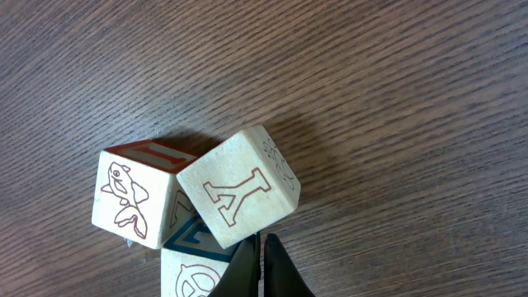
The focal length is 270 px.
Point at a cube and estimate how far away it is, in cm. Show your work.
Location: (239, 182)
Edge pixels: (216, 147), (267, 225)
Size in the image = sqrt((267 - 216)^2 + (225 - 147)^2) = 93 px
True size: about 3.0 cm
Distance = focal length * true size / size in the image = 270 * 3.0 / 93 = 8.7 cm
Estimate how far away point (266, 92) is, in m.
0.108
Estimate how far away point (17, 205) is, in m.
0.146
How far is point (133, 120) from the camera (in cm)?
12.3
